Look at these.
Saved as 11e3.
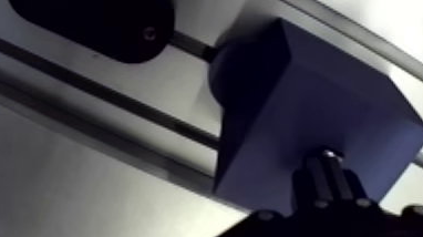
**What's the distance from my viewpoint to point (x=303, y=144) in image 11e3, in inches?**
7.1 in.

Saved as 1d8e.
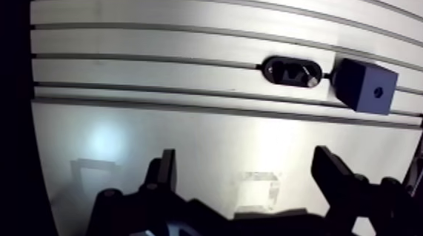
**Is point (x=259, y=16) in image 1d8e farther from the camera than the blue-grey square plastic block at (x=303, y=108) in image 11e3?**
Yes.

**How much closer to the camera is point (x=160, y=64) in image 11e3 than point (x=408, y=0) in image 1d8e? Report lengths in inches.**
6.8 in.

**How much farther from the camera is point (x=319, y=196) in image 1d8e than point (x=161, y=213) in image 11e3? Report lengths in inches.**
10.6 in.

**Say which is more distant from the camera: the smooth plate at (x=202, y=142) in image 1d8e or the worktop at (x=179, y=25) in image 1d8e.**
The smooth plate.

